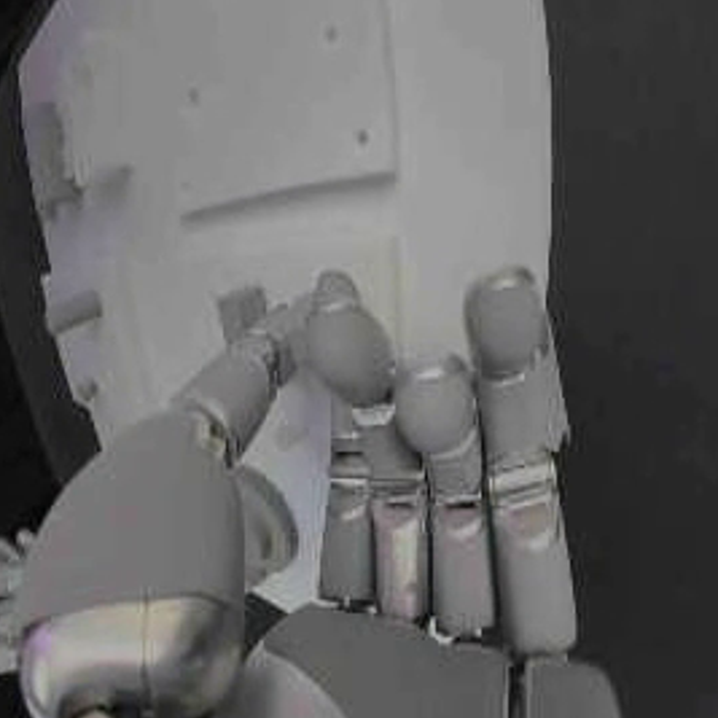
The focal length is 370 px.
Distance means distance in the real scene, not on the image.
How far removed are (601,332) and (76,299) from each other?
27.9cm

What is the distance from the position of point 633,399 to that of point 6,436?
5.650ft

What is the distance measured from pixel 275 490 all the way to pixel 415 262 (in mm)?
130

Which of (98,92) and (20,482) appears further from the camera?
(20,482)

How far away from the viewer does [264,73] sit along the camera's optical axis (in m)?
0.124

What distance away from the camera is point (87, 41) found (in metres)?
0.136

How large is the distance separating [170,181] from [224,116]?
51mm

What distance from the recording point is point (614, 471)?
0.121 metres

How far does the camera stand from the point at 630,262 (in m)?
0.101

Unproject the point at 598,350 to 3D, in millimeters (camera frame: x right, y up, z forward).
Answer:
(83, 4, 114)

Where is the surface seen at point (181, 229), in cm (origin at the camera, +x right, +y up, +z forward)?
(-9.1, 5.5, 17.2)

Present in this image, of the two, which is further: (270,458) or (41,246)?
(41,246)

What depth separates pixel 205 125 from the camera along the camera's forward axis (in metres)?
0.140

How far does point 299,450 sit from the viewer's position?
0.604ft

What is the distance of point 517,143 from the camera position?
0.346ft

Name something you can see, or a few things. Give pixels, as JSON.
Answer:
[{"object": "empty palm", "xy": [431, 684]}]

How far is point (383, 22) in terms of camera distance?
105 millimetres

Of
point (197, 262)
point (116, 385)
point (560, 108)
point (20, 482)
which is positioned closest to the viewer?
point (560, 108)
